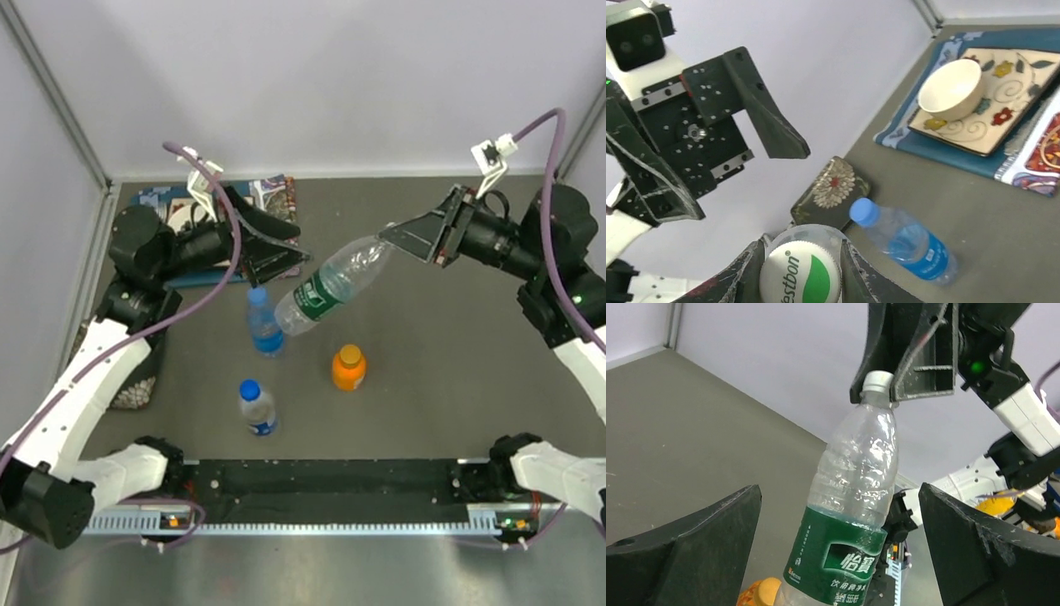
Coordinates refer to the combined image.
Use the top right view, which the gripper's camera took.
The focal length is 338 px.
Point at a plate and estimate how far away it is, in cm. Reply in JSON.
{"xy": [1002, 113], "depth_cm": 57.7}
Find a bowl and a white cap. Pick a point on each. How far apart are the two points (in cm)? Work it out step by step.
Bowl: pixel (950, 87), depth ≈ 64.6 cm
White cap: pixel (800, 281), depth ≈ 12.5 cm
Offset in the image plane ≈ 37.0 cm
Depth offset = 64.6 − 12.5 = 52.1 cm
Total distance = √(offset in the image plane² + depth offset²) = √(37.0² + 52.1²) = 63.9 cm
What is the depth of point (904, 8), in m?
0.836
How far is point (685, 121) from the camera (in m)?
0.294
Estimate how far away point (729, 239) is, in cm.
90.7
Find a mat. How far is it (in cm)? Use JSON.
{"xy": [1053, 139], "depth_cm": 50.3}
